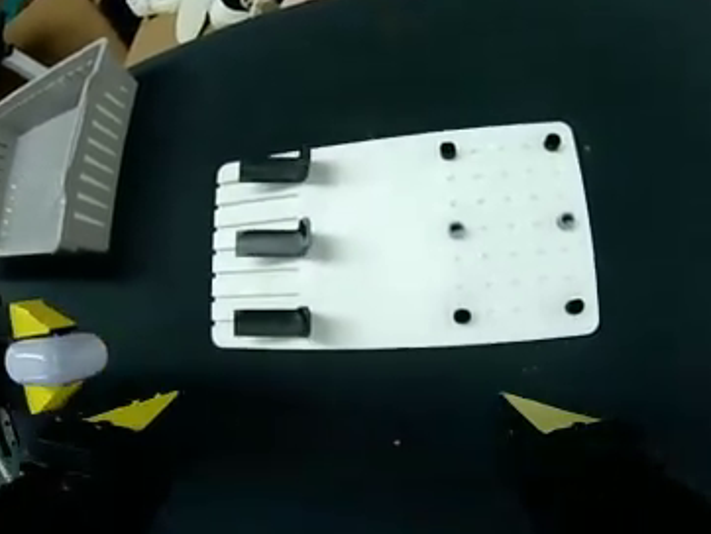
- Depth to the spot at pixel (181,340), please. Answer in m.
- 0.348 meters.
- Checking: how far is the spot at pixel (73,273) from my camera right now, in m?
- 0.404 meters.
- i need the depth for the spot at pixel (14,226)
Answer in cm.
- 46.8 centimeters.
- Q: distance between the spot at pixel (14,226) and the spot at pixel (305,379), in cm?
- 51.9 centimeters.
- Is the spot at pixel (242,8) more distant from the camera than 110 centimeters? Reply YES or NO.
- NO.
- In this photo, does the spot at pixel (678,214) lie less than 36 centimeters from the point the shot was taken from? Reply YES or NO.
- YES.
